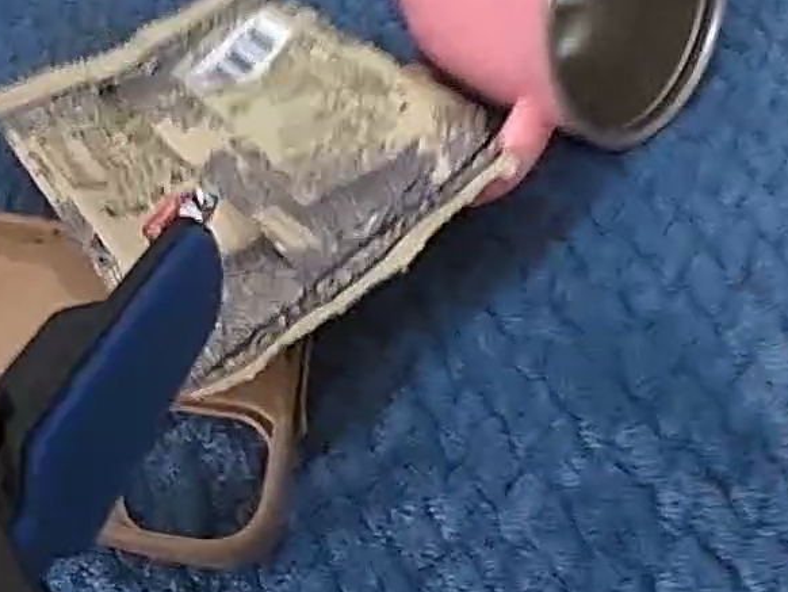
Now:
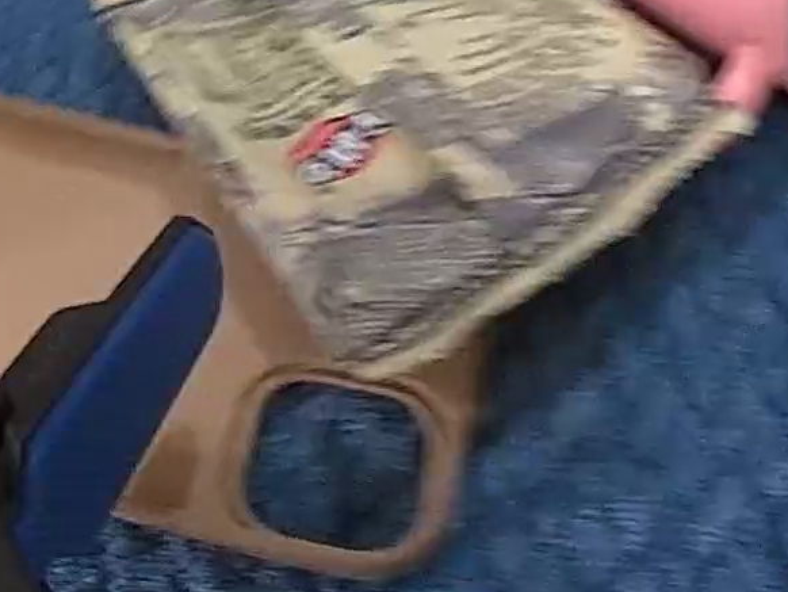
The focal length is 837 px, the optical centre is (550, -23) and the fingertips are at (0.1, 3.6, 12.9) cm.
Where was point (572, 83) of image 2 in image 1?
[372, 146]
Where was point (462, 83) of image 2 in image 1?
[281, 155]
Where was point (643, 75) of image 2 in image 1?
[434, 133]
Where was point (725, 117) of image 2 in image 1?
[498, 162]
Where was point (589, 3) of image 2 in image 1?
[391, 74]
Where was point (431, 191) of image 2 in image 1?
[251, 248]
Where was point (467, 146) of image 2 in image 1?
[282, 208]
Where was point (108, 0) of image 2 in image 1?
[2, 110]
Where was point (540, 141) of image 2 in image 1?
[342, 198]
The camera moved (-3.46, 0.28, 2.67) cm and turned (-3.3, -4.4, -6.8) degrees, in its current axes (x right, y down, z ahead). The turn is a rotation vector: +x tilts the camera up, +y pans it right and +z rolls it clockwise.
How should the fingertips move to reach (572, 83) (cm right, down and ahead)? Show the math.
Same point in image 1: (372, 146)
Lens distortion: small
Corrected for the turn = (372, 146) rotated by (3.3, 4.4, 6.8) degrees = (424, 77)
Disparity in x = 424 - 572 = -148 px
Pixels from centre = 424 - 550 = -126 px
Depth = (focal length · move right - pixels from centre · move ahead) / disparity = (837 · (-3.46) - (-126) · 2.67) / (-148) = (-2896.02 - (-336.42)) / (-148) = -2559.6 / (-148) = 17.3 cm
Right of the camera = (x - centre x) · depth / focal length = (572 - 550) · 17.3 / 837 = 0.5 cm
Down from the camera = (y - centre y) · depth / focal length = (83 - (-23)) · 17.3 / 837 = 2.2 cm
From the fingertips = (right, down, depth) - fingertips = (0.5, 2.2, 17.3) - (0.1, 3.6, 12.9) = (0.4, -1.4, 4.4) cm
If I closed now, would that point be between the fingertips? no
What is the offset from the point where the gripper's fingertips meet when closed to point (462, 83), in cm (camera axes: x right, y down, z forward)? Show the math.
Same point in image 1: (281, 155)
Lens distortion: too large to triangulate
Depth ≈ 16.4 cm
Right of the camera = (x - centre x) · depth / focal length = (462 - 550) · 16.4 / 837 = -1.7 cm
Down from the camera = (y - centre y) · depth / focal length = (83 - (-23)) · 16.4 / 837 = 2.1 cm
From the fingertips = (right, down, depth) - fingertips = (-1.7, 2.1, 16.4) - (0.1, 3.6, 12.9) = (-1.8, -1.5, 3.5) cm
If I closed now, would that point be between the fingertips? no
